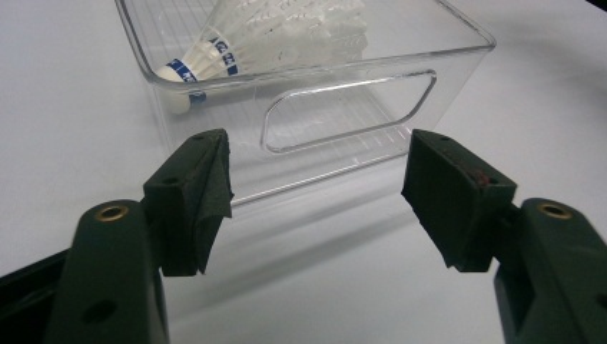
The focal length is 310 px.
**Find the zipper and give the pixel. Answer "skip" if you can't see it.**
skip

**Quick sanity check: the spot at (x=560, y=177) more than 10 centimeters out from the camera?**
yes

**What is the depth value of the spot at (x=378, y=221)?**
16.4 centimeters

